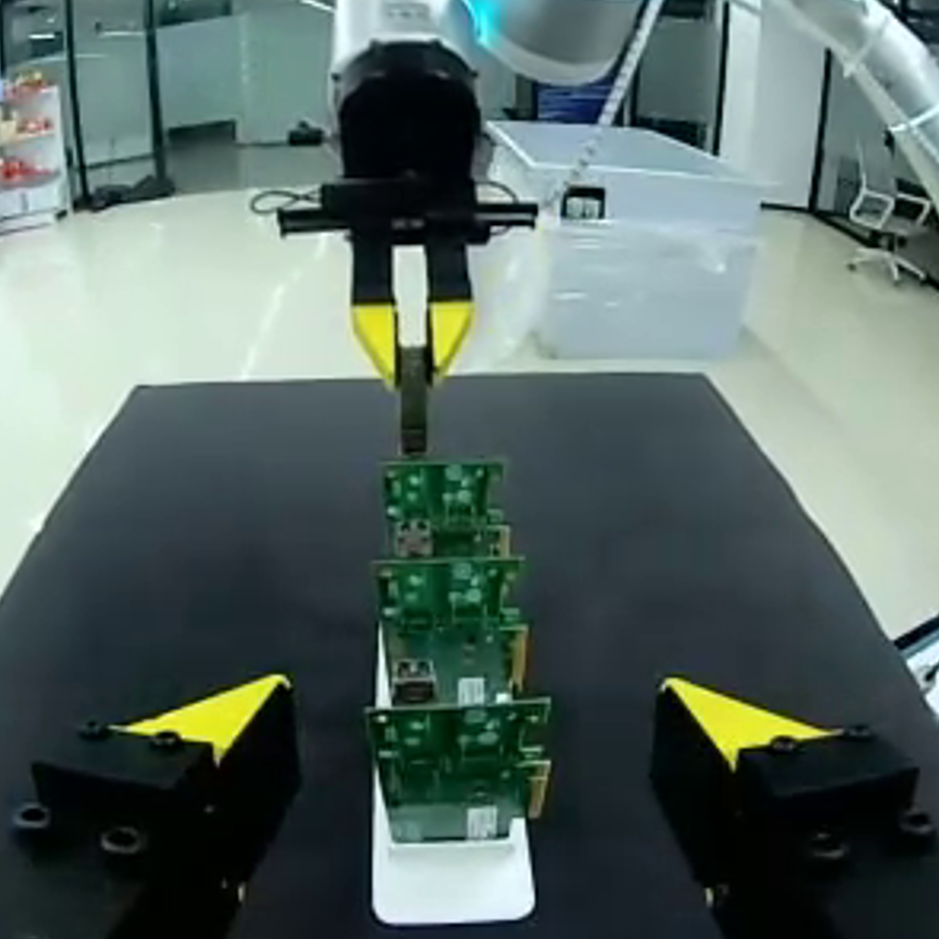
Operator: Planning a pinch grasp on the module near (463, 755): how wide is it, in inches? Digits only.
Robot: 2.7
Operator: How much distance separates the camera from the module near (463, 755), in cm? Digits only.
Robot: 23.6
